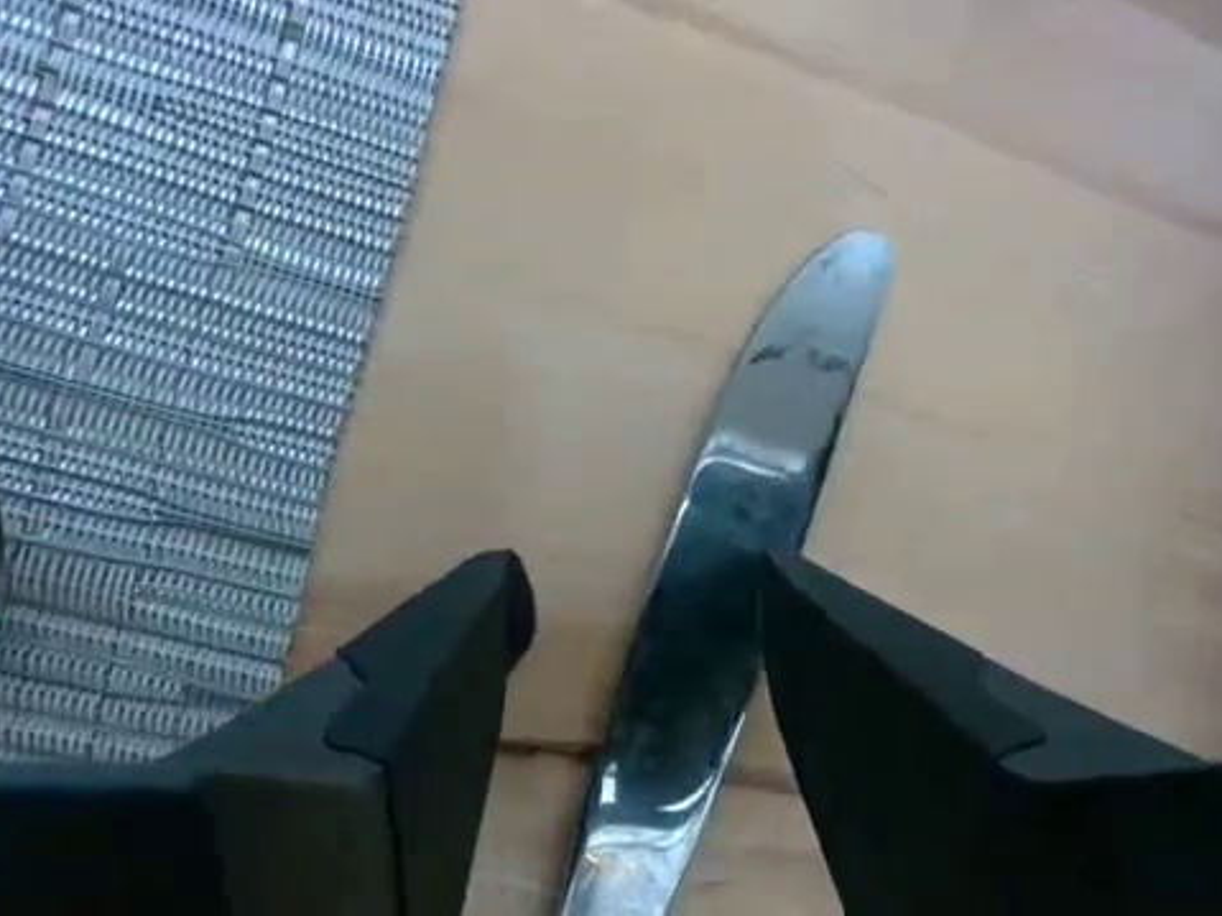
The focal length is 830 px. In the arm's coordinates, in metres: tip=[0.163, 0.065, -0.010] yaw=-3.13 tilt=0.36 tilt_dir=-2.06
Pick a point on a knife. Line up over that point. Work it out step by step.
Knife: at (748, 549)
Spot straight below the gripper: (656, 598)
Error right in the picture: about 0.013 m
Error up in the picture: about 0.006 m
Picture right, in the arm's axes = (cos(yaw), sin(yaw)) = (cos(-3.13), sin(-3.13)) = (-1.000, -0.012)
Picture up, in the arm's axes = (-sin(yaw), cos(yaw)) = (0.012, -1.000)
Move = error right * picture right + error up * picture up = 0.013 * (-1.000, -0.012) + 0.006 * (0.012, -1.000) = (-0.013, -0.006) m
Target = tip + move = (0.163, 0.065) + (-0.013, -0.006) = (0.150, 0.059) m
Length of the move = sqrt((-0.013)^2 + (-0.006)^2) = 0.014 m
Already lined up (within 0.02 m)? 0.014 < 0.02, so yes
